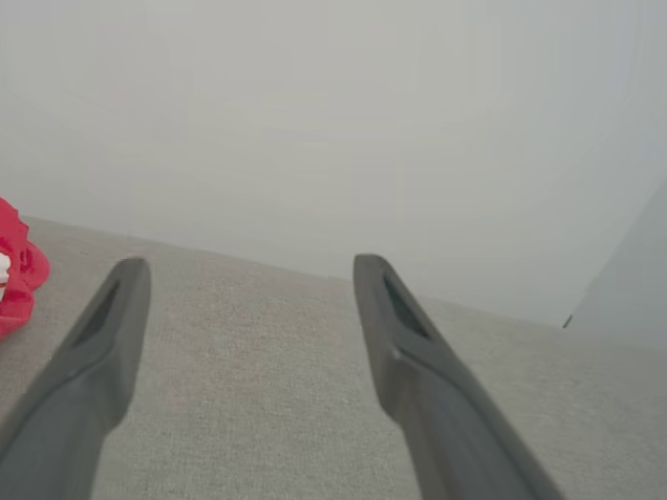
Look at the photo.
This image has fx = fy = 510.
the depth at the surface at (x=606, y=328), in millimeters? 995 mm
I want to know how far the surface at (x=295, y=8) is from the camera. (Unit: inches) 22.0 in
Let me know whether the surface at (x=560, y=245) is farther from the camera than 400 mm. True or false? True
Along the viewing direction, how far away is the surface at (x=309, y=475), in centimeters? 29.7 cm
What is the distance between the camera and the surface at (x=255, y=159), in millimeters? 639 mm
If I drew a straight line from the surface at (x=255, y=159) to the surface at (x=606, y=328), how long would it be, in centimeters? 72.9 cm
